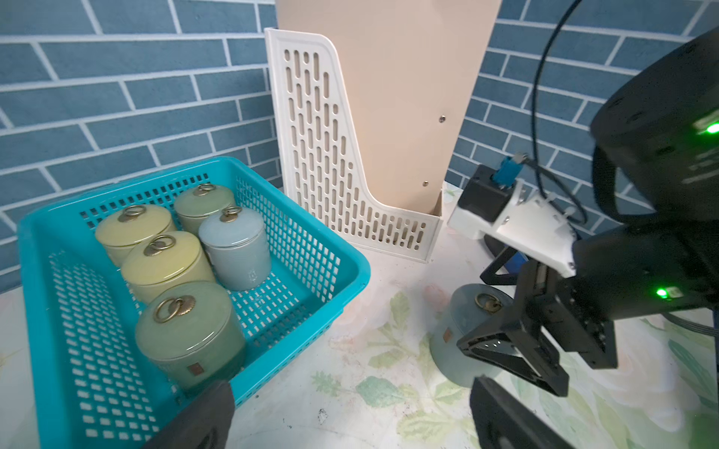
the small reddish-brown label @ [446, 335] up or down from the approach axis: Down
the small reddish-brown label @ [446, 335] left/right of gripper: Right
